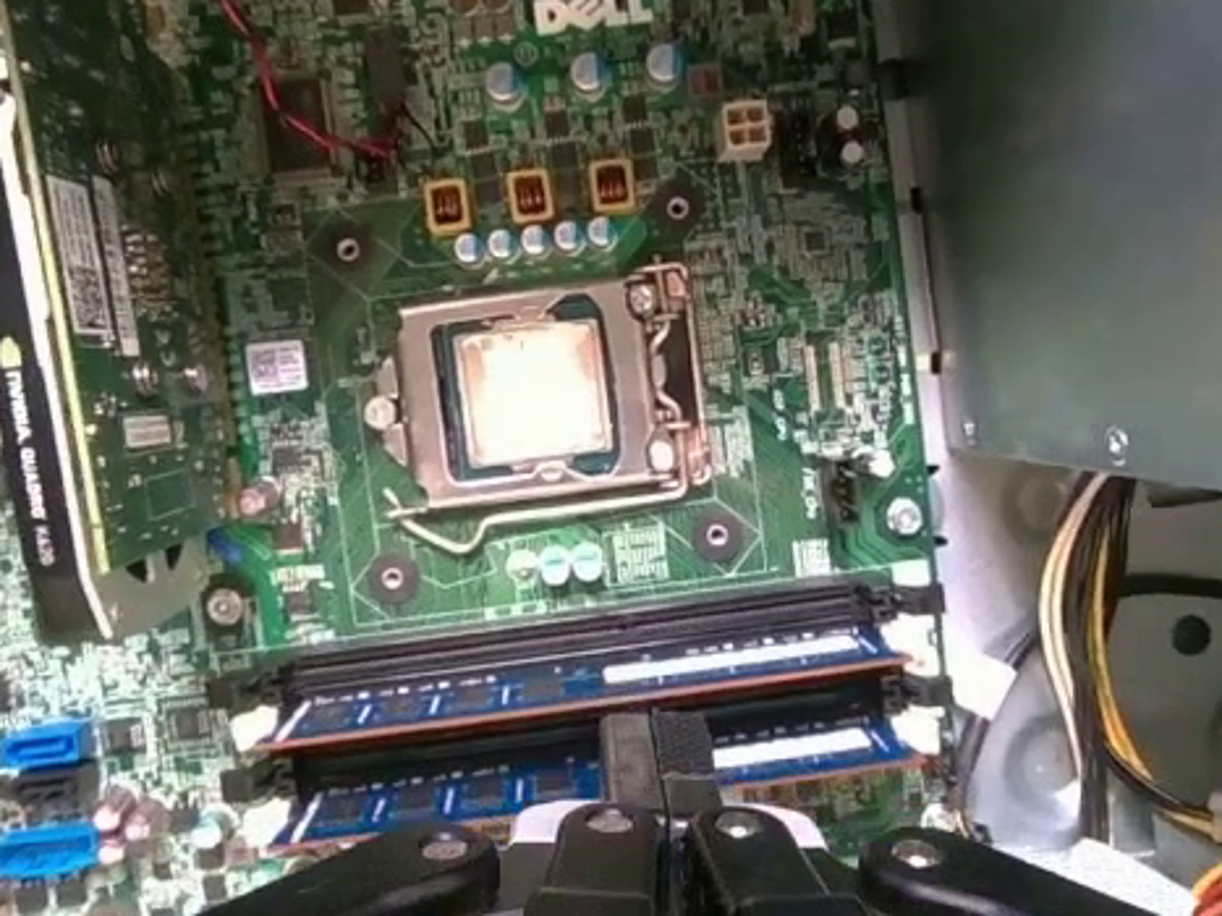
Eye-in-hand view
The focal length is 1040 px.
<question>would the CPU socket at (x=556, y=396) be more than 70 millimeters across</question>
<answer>No.</answer>
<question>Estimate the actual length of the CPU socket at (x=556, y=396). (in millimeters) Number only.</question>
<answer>73</answer>
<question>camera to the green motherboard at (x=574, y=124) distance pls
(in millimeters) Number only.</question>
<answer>233</answer>
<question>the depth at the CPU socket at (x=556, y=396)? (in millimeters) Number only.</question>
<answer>231</answer>
